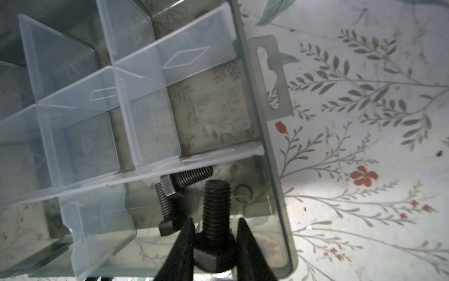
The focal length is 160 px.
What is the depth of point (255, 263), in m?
0.064
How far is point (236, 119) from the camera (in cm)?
13.2
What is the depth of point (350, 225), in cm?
11.5
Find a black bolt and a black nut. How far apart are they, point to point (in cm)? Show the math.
Black bolt: pixel (215, 246), depth ~ 7.9 cm
Black nut: pixel (170, 225), depth ~ 12.6 cm
Difference in the image plane ~ 3.9 cm
Depth difference = 12.6 - 7.9 = 4.7 cm
Total distance = sqrt(difference in the image plane**2 + depth difference**2) = sqrt(3.9**2 + 4.7**2) = 6.1 cm
